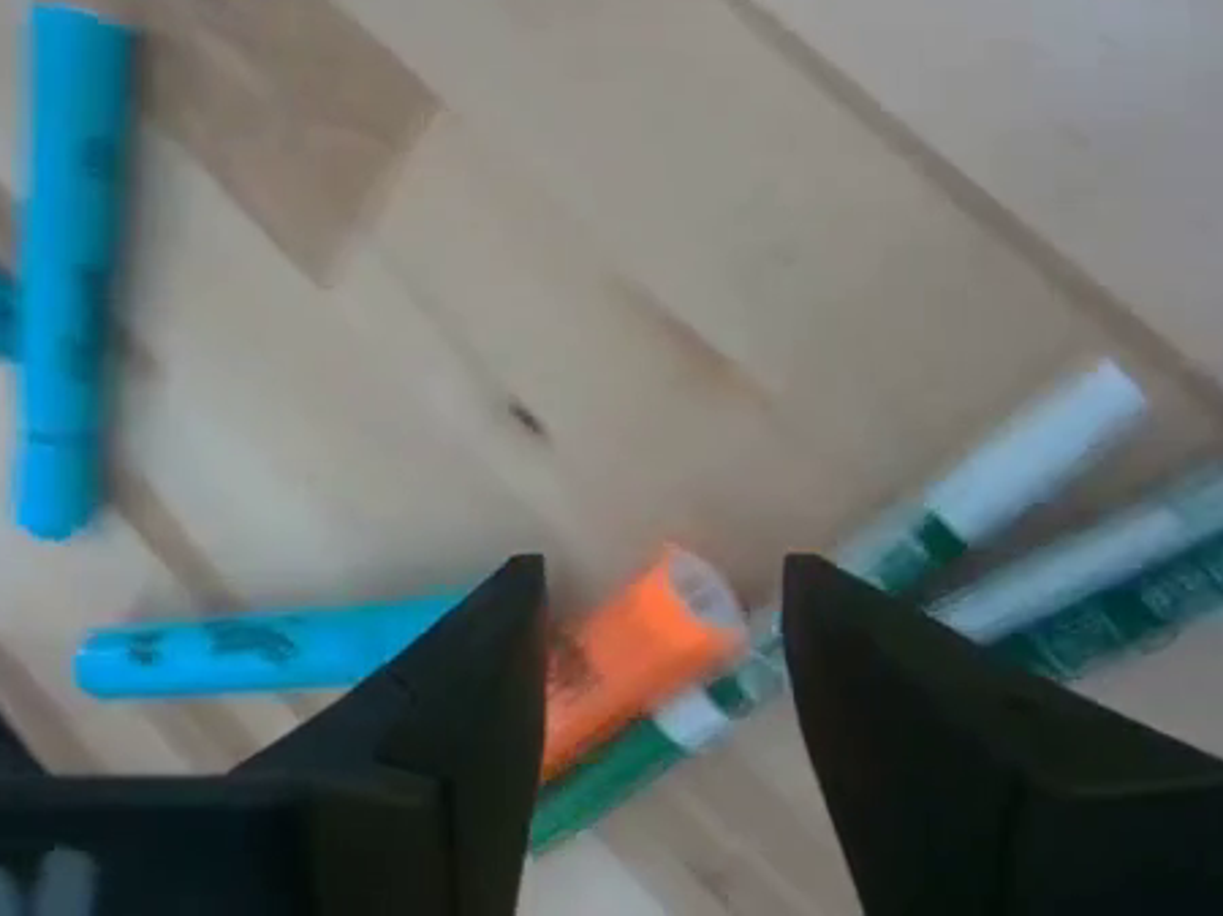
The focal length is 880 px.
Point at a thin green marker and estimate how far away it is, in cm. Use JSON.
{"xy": [1080, 417], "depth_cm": 11.8}
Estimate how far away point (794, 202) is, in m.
0.134
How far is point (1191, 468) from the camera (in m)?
0.118
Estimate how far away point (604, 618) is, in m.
0.149
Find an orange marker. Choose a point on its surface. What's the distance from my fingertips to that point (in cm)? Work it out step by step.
Where the fingertips would meet: at (664, 583), depth ≈ 10.9 cm
Orange marker: at (664, 634), depth ≈ 14.2 cm
Forward = object depth - fingertip depth = 14.2 - 10.9 = 3.3 cm
Right of the fingertips ≈ 0.3 cm
Down from the fingertips ≈ 1.4 cm
Total distance = sqrt(forward^2 + right^2 + down^2) = sqrt(3.3^2 + 0.3^2 + 1.4^2) = 3.6 cm
